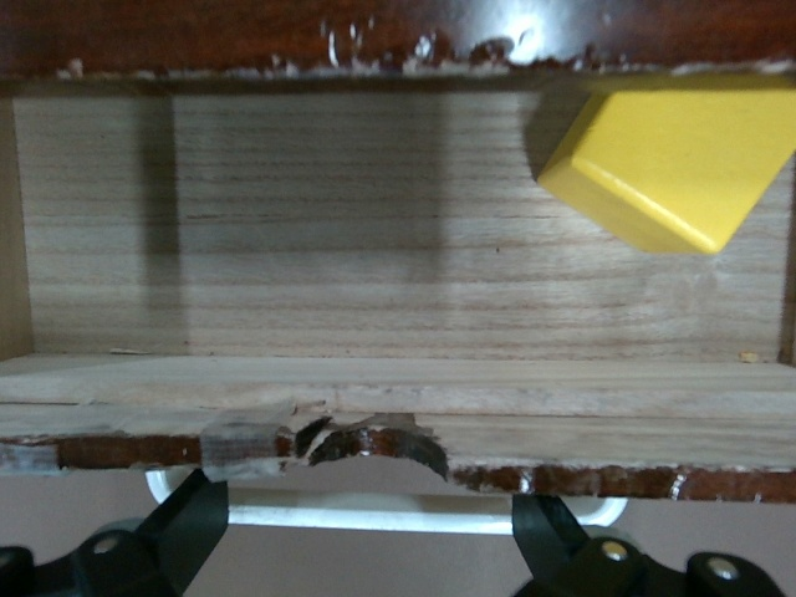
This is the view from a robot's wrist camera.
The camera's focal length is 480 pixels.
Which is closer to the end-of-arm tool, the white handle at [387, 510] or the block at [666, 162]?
the white handle

